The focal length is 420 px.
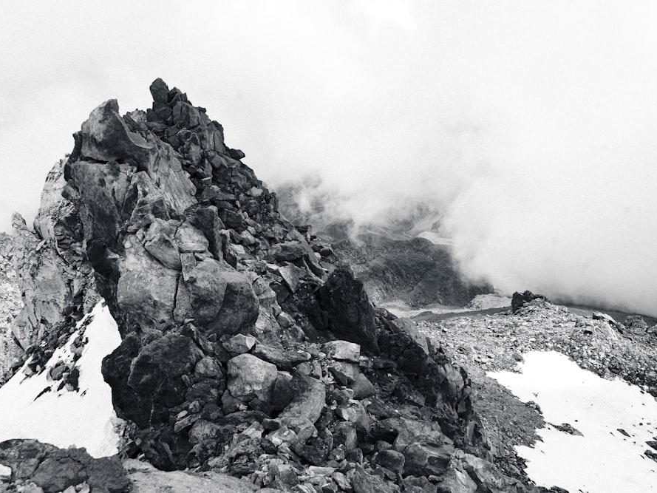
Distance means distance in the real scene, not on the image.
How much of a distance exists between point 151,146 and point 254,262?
1019 centimetres

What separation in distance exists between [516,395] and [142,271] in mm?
39127

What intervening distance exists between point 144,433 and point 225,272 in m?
6.95

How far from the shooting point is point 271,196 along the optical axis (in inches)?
1299

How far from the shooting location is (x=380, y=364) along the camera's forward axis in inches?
810

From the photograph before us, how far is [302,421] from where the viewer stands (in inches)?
560

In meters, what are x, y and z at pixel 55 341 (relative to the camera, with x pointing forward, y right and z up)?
(31.50, -20.67, -7.15)

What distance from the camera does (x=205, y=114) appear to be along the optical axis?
35222 mm

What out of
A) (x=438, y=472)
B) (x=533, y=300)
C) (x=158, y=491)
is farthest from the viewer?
(x=533, y=300)

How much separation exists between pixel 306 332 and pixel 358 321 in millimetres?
2728

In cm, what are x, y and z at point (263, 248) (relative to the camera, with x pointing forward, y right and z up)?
(2537, -398, -14)

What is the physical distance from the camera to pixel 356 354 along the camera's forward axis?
1910 centimetres

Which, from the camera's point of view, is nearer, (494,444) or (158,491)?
(158,491)

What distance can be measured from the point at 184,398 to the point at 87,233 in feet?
55.3

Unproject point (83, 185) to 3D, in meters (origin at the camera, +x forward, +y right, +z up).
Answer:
(24.82, -14.62, 3.65)

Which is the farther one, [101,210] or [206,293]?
[101,210]

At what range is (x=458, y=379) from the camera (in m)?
24.1

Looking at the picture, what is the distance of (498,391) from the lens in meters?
41.8

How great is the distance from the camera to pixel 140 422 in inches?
646

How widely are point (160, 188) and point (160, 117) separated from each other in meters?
12.7

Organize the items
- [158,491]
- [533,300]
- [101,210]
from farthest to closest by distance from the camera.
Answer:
1. [533,300]
2. [101,210]
3. [158,491]

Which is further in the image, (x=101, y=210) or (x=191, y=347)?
(x=101, y=210)

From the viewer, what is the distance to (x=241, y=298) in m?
17.9
